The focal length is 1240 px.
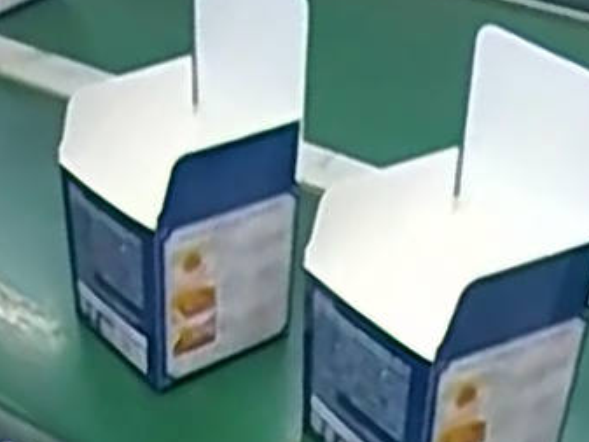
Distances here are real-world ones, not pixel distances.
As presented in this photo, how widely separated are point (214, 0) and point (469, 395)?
21.6 cm

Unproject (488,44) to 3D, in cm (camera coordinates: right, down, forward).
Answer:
(7.7, -7.0, 50.8)

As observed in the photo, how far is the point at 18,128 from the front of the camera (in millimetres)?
898

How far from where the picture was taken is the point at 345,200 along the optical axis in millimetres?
518

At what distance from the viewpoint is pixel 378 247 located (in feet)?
1.69

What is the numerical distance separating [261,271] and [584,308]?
0.511 feet

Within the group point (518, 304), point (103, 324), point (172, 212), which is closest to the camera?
point (518, 304)

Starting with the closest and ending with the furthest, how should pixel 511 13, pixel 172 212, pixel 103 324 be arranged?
pixel 172 212
pixel 103 324
pixel 511 13

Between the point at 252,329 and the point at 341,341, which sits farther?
the point at 252,329

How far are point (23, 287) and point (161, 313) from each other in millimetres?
440

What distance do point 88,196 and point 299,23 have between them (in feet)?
0.43

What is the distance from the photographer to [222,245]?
56.8 cm

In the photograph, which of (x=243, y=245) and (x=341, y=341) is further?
(x=243, y=245)

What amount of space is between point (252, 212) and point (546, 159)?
136 millimetres

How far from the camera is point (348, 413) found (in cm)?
52.8

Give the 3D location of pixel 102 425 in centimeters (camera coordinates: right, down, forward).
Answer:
(-9.6, 10.2, 61.2)

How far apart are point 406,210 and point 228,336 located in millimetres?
120

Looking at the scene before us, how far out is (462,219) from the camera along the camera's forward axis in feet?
1.79

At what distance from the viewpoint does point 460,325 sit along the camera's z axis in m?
0.47

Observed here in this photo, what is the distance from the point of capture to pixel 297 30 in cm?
53.8

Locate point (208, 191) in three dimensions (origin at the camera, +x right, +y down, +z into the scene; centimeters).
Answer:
(-3.8, -1.3, 54.6)

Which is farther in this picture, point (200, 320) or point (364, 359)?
point (200, 320)

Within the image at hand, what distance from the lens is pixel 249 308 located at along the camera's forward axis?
597 millimetres
